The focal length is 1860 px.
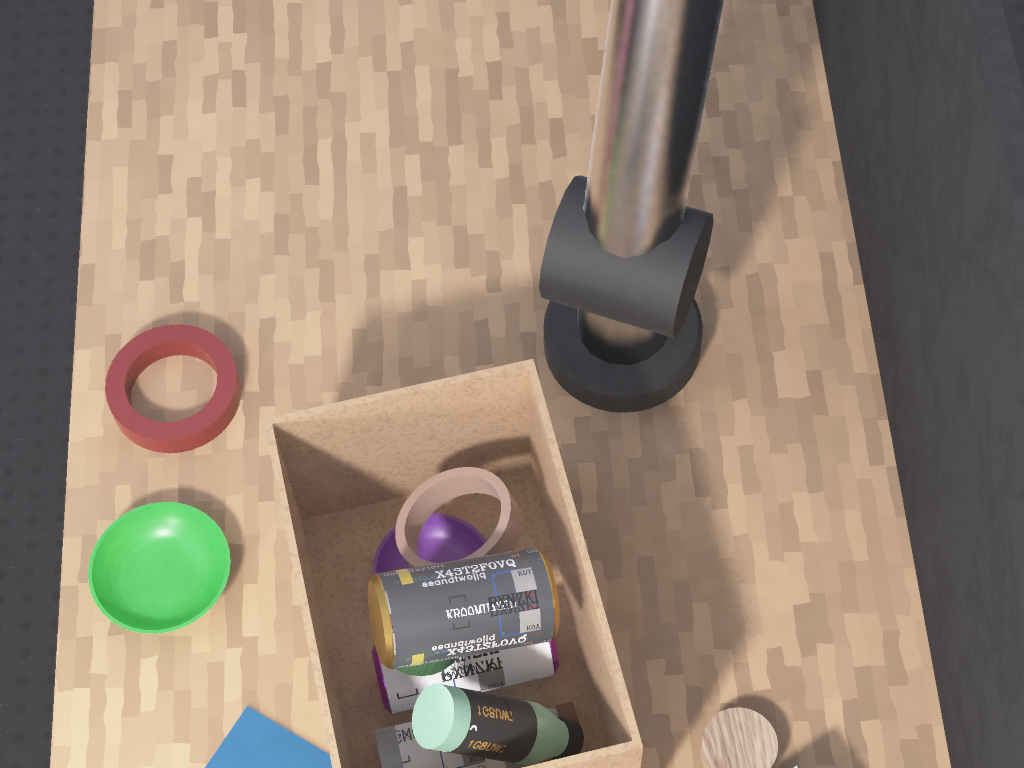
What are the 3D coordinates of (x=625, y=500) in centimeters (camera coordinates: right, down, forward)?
(9.1, 9.3, 148.5)

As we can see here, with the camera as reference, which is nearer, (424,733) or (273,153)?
(424,733)

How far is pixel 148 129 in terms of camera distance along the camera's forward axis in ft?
5.486

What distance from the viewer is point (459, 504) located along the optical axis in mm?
1483

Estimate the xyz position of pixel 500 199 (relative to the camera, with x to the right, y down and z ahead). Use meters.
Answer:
(-0.010, -0.162, 1.626)

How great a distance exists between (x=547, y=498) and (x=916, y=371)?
295mm

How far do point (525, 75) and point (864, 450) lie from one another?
0.471 metres

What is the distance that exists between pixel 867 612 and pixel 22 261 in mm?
1648

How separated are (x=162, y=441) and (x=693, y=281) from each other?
445 mm

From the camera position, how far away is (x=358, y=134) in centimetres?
166.4

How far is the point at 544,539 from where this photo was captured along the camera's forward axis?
1.467 m

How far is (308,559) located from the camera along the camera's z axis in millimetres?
1447

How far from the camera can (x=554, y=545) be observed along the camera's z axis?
145.0 centimetres

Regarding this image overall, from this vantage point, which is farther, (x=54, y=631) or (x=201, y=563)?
(x=54, y=631)

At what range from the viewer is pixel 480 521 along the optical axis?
1476 mm

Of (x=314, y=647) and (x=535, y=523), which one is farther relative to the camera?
(x=535, y=523)

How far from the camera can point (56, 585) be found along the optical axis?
2460mm
